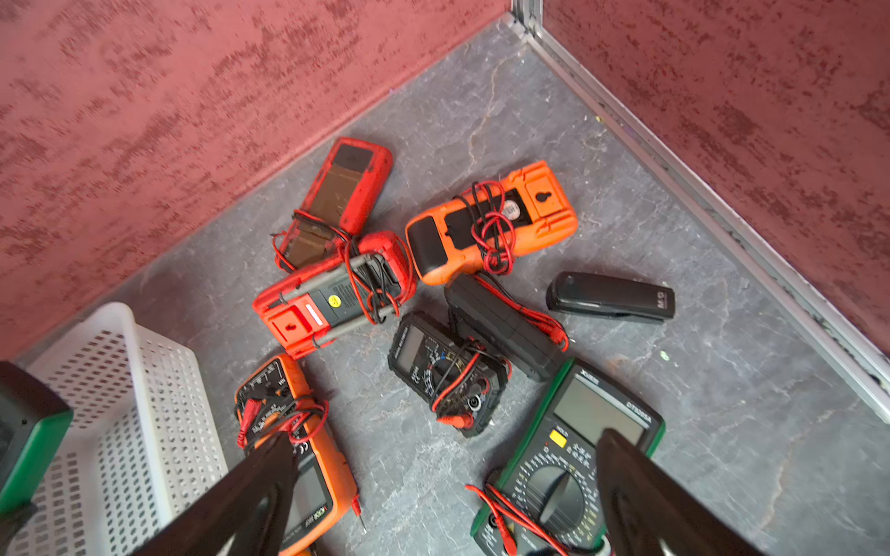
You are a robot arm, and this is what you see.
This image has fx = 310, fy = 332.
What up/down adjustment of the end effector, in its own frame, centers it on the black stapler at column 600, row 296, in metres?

Shift 0.052 metres down.

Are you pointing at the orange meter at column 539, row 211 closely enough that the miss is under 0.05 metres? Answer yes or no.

no

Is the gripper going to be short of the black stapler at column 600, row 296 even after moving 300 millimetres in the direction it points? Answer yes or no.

no

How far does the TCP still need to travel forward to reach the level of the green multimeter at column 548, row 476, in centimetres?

I'd say 9.9 centimetres.

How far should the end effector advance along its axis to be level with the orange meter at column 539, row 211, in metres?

About 0.247 metres.

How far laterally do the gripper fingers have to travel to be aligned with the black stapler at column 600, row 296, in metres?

Maybe 0.140 metres right.

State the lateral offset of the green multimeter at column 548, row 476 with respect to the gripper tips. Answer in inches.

About 3.5 inches right, I think.

